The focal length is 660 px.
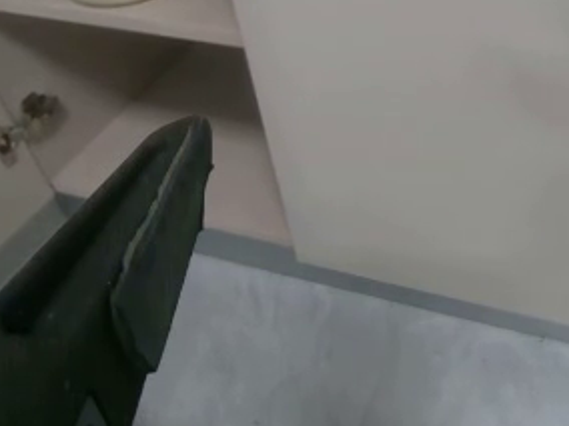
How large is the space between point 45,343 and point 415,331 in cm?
80.9

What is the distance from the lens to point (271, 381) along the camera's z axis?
2.824 ft

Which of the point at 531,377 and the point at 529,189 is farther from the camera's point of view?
the point at 531,377

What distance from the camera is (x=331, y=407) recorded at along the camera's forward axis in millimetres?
820

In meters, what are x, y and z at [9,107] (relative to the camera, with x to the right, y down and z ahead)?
(-0.341, -0.138, 0.905)

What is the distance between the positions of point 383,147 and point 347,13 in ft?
0.473

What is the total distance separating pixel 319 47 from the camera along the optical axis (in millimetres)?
568

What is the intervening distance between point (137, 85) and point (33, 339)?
1.039 metres

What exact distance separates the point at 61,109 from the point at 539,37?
2.306 ft

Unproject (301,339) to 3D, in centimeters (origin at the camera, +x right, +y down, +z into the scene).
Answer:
(2.5, 16.2, 88.7)

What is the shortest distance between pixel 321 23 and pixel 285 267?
453 millimetres

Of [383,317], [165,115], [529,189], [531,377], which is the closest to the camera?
[529,189]

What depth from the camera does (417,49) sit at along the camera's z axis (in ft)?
1.719

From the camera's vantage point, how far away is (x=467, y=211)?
63.6cm

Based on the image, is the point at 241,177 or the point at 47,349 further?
the point at 241,177

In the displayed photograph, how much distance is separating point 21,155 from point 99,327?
0.910 m

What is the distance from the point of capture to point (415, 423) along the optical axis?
780 millimetres

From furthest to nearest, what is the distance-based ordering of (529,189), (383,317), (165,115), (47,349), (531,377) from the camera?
(165,115), (383,317), (531,377), (529,189), (47,349)

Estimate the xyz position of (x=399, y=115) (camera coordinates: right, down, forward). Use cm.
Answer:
(10.3, -8.8, 58.3)

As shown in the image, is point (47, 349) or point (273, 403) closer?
point (47, 349)

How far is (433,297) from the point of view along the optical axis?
2.742ft

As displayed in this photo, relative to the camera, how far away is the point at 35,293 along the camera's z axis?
87 millimetres

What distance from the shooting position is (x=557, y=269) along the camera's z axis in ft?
2.108
